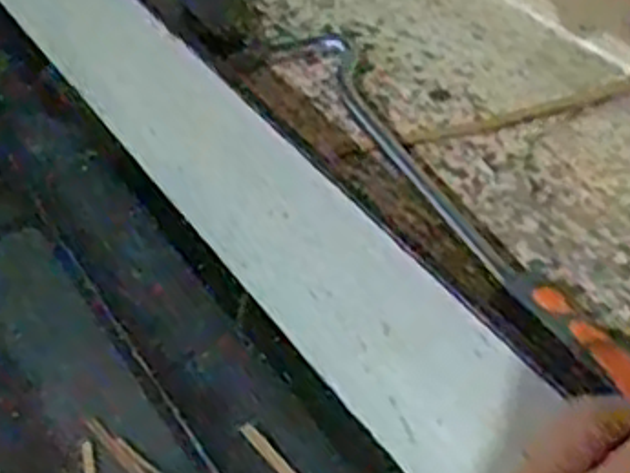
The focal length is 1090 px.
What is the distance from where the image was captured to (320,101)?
53.9cm

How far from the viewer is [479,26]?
0.597 meters

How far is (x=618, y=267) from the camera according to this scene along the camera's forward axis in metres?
0.430

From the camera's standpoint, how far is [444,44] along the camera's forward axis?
581mm

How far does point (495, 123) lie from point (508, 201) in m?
0.058

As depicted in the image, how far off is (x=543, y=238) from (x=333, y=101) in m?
0.139

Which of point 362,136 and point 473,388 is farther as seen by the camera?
point 362,136

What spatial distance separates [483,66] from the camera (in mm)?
557

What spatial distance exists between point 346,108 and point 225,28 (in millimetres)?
98

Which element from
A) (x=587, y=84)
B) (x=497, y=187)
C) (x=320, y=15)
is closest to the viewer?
(x=497, y=187)

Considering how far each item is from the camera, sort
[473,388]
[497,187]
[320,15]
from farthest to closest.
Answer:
1. [320,15]
2. [497,187]
3. [473,388]

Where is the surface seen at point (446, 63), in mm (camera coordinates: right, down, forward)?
(68, -90, 563)

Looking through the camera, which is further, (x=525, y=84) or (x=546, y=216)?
(x=525, y=84)

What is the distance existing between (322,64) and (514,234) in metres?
0.158

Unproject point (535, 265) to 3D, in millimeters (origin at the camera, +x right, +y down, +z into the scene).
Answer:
(87, 11, 430)

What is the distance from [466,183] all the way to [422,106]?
6.3cm

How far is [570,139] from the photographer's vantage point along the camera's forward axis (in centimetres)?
50.3

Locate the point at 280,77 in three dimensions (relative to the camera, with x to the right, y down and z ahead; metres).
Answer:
(-0.018, -0.081, 0.553)

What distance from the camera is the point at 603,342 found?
14.25 inches

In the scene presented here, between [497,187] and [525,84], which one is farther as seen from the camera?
[525,84]

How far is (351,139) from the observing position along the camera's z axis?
50.8 cm

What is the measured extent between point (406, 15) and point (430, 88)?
9.3 centimetres

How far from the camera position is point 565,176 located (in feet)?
1.592
